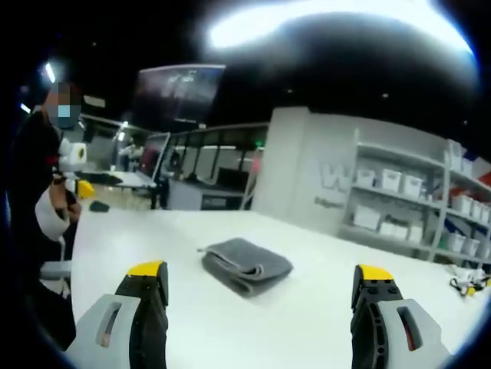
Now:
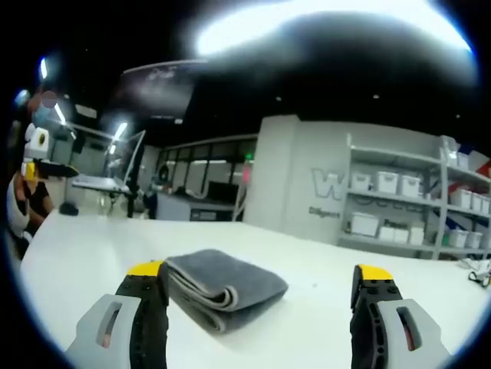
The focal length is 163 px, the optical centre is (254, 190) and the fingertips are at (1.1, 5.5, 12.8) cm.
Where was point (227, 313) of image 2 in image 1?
[254, 282]
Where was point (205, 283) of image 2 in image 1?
[240, 263]
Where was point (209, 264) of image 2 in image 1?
[239, 249]
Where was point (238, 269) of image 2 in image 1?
[260, 253]
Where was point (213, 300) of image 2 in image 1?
[246, 273]
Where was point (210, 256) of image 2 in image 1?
[239, 243]
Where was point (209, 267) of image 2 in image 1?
[240, 251]
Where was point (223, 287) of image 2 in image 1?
[254, 265]
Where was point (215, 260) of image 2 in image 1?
[243, 246]
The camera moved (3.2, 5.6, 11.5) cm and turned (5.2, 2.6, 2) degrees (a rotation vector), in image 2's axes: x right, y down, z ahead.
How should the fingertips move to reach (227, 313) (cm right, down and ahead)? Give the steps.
In image 1: (254, 282)
Lens distortion: too large to triangulate
Depth by eye ≈ 18.1 cm
Right of the camera ≈ -3.9 cm
Down from the camera ≈ 17.6 cm
From the fingertips = (right, down, depth) - fingertips = (-3.9, 17.6, 18.1) - (1.1, 5.5, 12.8) = (-5.0, 12.1, 5.3) cm
Is that point where the fingertips would close? no
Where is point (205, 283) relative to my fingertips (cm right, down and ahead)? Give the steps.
In image 1: (240, 263)
Lens distortion: too large to triangulate
Depth by eye ≈ 21.6 cm
Right of the camera ≈ -7.6 cm
Down from the camera ≈ 14.5 cm
From the fingertips = (right, down, depth) - fingertips = (-7.6, 14.5, 21.6) - (1.1, 5.5, 12.8) = (-8.7, 9.0, 8.8) cm
Is that point where the fingertips would close? no
